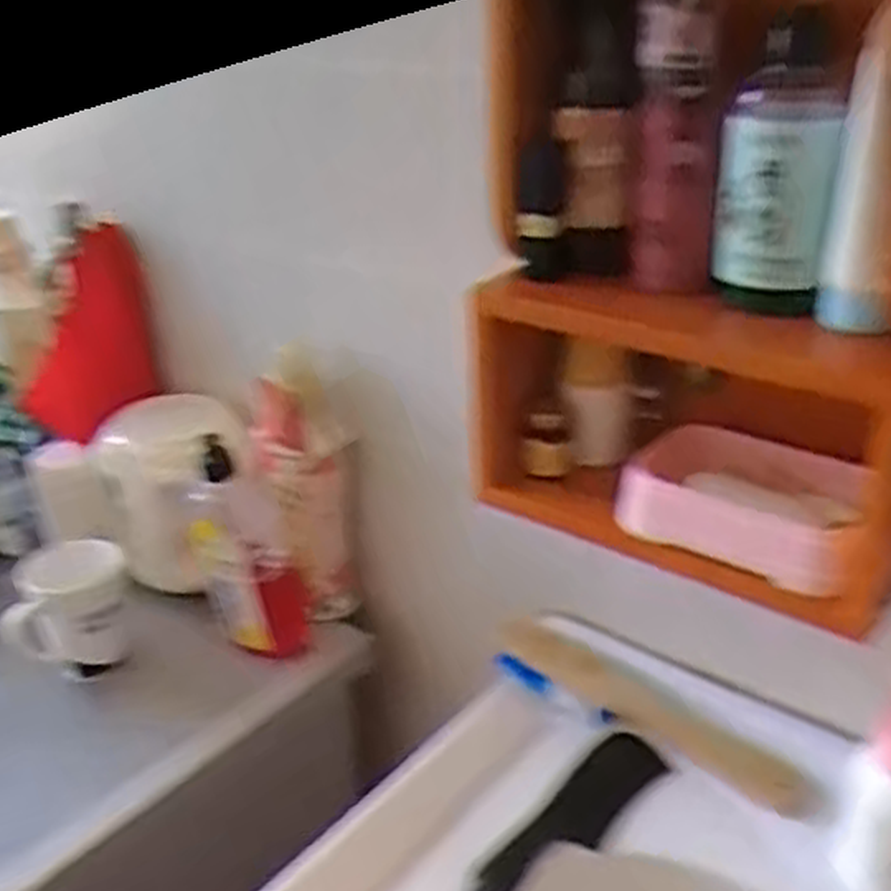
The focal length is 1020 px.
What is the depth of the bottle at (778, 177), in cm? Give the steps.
Opposite edges: (800, 5), (756, 310)
True size ~ 15.6 cm
Size in pixels = sqrt((800 - 756)**2 + (310 - 5)**2) = 308 px
Distance from the camera = focal length * true size / size in pixels = 1020 * 15.6 / 308 = 51.7 cm
